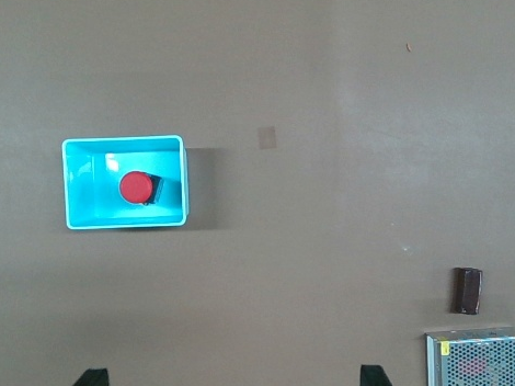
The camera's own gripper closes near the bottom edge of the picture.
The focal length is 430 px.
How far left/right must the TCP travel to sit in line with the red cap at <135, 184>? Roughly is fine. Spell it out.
Fourteen centimetres to the left.
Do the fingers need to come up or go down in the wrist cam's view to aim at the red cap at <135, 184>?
Up.
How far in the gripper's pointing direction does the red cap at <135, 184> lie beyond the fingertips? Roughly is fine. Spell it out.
Thirty-four centimetres.
